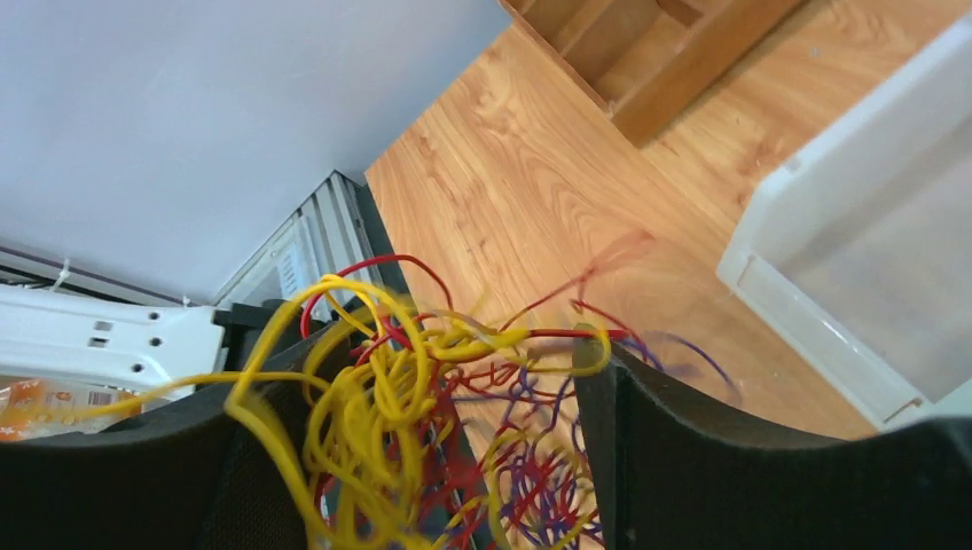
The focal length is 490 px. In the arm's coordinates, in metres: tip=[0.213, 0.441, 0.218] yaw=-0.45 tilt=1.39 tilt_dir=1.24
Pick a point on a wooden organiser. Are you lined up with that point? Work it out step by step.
Wooden organiser: pixel (645, 50)
Going straight down, the gripper lands at: (658, 435)
Gap right in the image ≈ 0.044 m, ignoring height (the point only appears left of the landing spot because of the viewpoint)
Gap up in the image ≈ 0.297 m
Image right, in the arm's axes = (cos(yaw), sin(yaw)) = (cos(-0.45), sin(-0.45)) = (0.900, -0.435)
Image up, in the arm's axes = (-sin(yaw), cos(yaw)) = (0.435, 0.900)
Move = gap right * image right + gap up * image up = 0.044 * (0.900, -0.435) + 0.297 * (0.435, 0.900) = (0.169, 0.248) m
Target = tip + move = (0.213, 0.441) + (0.169, 0.248) = (0.382, 0.689) m
Distance to move = sqrt(0.169^2 + 0.248^2) = 0.300 m
Lined up (within 0.02 m)? 0.300 >= 0.02, so no
